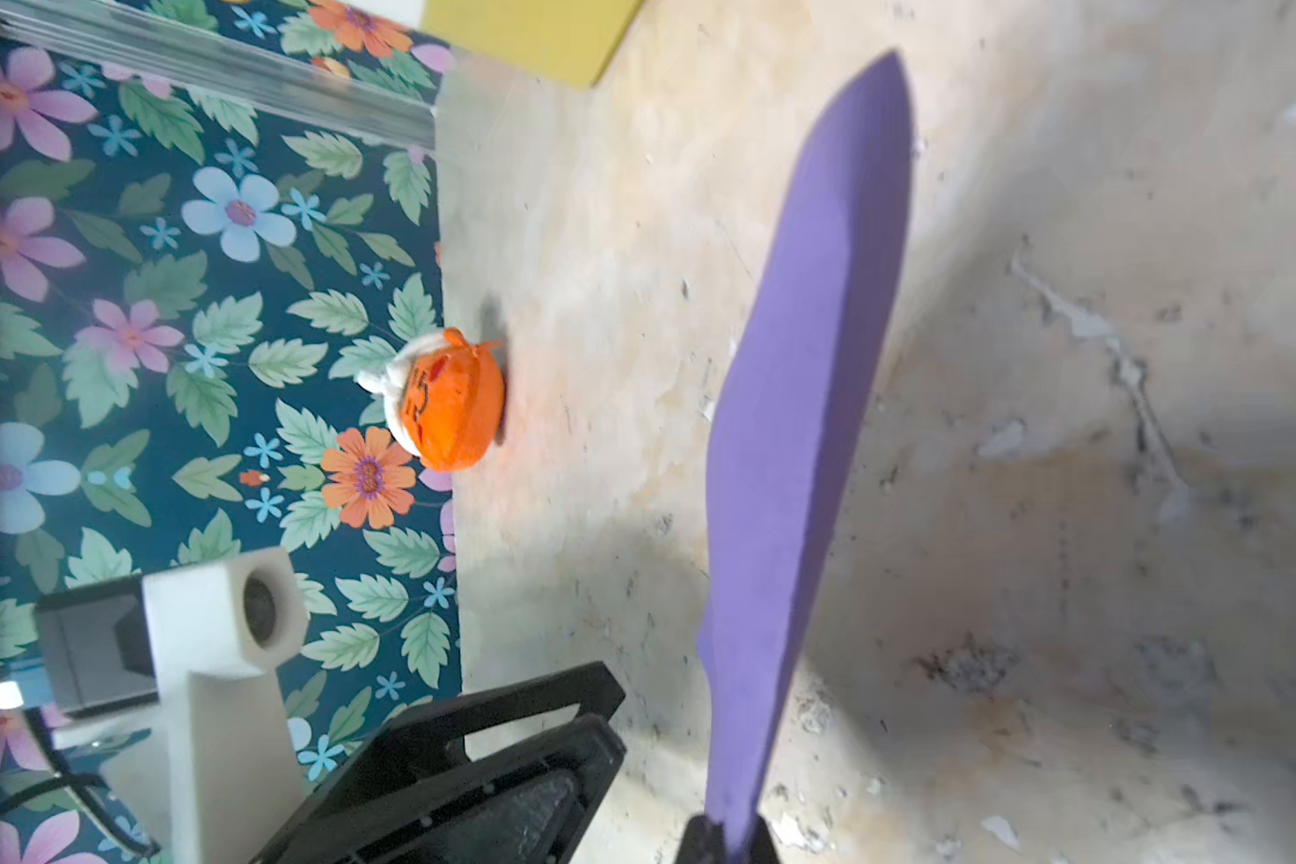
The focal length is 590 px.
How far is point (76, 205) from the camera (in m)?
0.548
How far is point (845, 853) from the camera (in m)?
0.162
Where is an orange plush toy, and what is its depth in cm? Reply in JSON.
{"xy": [439, 385], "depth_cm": 39.8}
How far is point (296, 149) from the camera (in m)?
0.644
